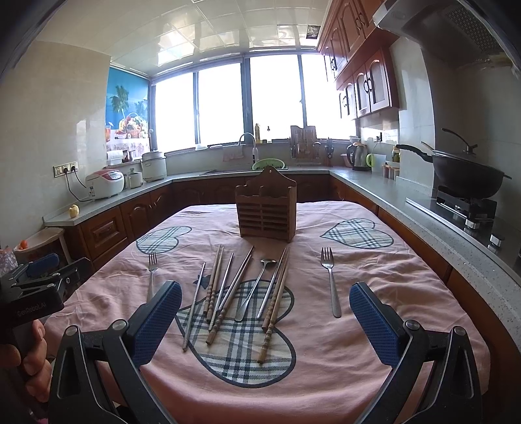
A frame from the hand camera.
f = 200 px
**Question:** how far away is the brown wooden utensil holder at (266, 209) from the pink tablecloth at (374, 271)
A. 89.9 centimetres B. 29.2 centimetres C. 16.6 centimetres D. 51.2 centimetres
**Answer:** B.

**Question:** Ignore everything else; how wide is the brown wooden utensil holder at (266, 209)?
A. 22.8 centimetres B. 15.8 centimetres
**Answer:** B.

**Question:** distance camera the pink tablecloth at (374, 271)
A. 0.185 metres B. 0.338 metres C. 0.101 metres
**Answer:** B.

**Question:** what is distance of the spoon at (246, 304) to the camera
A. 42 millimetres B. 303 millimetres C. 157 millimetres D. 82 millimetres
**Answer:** B.

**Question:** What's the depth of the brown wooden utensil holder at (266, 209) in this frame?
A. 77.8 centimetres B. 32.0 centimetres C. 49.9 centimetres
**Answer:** C.

